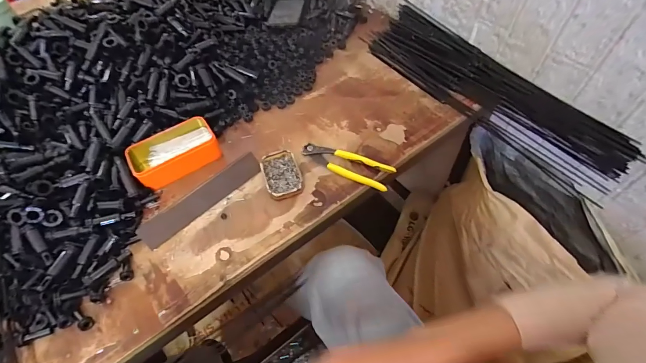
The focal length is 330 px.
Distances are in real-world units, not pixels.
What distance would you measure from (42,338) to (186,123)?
377mm

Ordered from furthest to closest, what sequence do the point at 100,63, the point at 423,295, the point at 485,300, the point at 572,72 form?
the point at 423,295 → the point at 485,300 → the point at 100,63 → the point at 572,72

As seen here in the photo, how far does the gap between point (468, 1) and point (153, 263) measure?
0.710 metres

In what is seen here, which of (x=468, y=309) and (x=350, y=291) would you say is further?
(x=468, y=309)

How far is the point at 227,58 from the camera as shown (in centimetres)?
66.8

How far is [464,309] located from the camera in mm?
778

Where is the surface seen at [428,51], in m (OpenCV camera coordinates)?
(0.217, -0.267, 0.679)

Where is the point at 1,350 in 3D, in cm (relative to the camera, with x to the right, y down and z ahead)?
(-41.5, 21.8, 42.5)

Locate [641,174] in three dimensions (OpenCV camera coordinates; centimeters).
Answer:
(49.3, -1.1, 51.1)

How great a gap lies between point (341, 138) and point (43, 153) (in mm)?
518

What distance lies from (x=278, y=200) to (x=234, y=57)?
33.1 centimetres

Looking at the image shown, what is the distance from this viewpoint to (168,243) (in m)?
0.513

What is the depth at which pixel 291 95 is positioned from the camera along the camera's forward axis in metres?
0.670

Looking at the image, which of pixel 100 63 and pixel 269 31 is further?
pixel 269 31

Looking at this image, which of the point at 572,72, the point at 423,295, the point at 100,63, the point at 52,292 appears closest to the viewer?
the point at 52,292

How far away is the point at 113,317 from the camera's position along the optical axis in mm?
455

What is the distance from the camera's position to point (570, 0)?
489mm

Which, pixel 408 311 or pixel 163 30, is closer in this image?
pixel 408 311

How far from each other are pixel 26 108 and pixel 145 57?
0.801 ft

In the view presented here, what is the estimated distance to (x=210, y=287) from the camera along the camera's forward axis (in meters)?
0.469

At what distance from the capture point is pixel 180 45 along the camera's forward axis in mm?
652

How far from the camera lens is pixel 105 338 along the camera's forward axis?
44.1 cm

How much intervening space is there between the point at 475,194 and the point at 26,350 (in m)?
0.754
